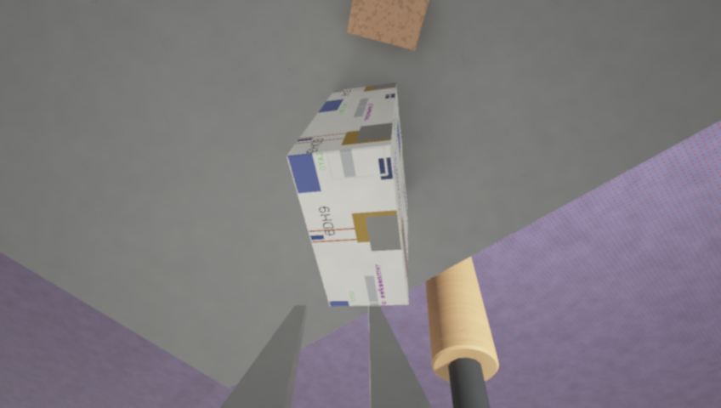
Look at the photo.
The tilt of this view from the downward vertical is 32°.
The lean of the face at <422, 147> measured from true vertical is 90°.
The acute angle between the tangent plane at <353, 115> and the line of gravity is 0°.
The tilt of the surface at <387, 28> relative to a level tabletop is 0°.
